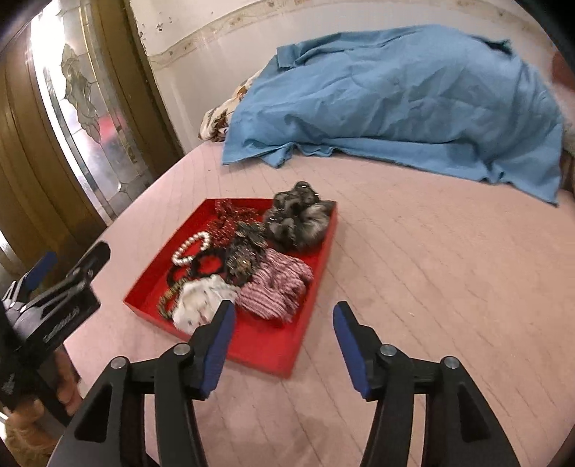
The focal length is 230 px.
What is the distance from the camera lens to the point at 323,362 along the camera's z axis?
18.6cm

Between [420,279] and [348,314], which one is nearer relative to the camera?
[348,314]

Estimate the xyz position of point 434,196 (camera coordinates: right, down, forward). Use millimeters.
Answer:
(261, -70, 338)

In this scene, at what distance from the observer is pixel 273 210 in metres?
0.303

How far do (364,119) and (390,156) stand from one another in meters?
0.104

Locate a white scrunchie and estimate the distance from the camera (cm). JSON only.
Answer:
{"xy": [201, 302], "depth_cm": 20.9}

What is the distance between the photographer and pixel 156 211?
49.7 centimetres

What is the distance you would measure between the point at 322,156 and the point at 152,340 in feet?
1.675

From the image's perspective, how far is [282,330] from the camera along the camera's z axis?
21.7cm

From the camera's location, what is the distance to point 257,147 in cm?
58.6

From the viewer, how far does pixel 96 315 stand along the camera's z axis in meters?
0.268

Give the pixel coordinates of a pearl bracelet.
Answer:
(190, 248)

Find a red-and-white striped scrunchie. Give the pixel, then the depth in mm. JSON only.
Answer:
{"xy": [275, 289], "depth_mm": 221}

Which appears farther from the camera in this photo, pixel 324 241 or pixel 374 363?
pixel 324 241

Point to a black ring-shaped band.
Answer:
(207, 265)

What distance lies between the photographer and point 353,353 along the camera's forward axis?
3.06 inches

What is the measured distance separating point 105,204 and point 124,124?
1.291 feet

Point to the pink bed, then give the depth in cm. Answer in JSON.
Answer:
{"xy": [435, 269], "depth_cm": 23.6}

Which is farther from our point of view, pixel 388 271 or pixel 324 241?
pixel 324 241

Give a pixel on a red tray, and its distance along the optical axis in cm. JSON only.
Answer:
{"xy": [258, 346], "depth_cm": 20.8}

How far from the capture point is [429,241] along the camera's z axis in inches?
10.61

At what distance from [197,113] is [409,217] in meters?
1.159

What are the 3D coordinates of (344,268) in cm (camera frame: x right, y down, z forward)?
(7.0, 4.3, 26.8)
